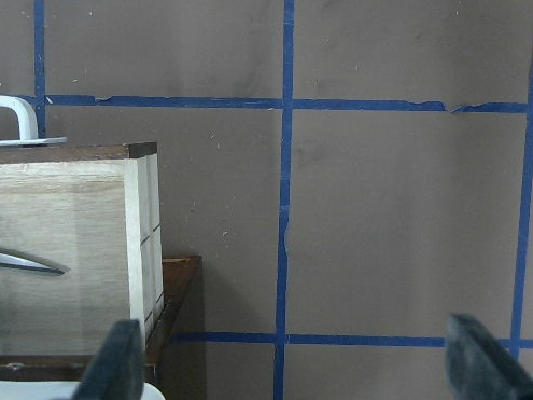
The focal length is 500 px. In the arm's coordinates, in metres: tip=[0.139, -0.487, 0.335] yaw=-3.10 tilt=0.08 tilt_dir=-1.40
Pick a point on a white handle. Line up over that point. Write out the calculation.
White handle: pixel (17, 104)
Where the gripper would land: (272, 198)
Offset right in the picture ~ -0.245 m
Offset up in the picture ~ 0.097 m
Picture right, in the arm's axes = (cos(yaw), sin(yaw)) = (cos(-3.10), sin(-3.10)) = (-0.999, -0.042)
Picture up, in the arm's axes = (-sin(yaw), cos(yaw)) = (0.042, -0.999)
Move = offset right * picture right + offset up * picture up = -0.245 * (-0.999, -0.042) + 0.097 * (0.042, -0.999) = (0.249, -0.087) m
Target = tip + move = (0.139, -0.487) + (0.249, -0.087) = (0.388, -0.574) m
Length of the move = sqrt(0.249**2 + (-0.087)**2) = 0.264 m
Already lined up (within 0.02 m)? 0.264 >= 0.02, so no
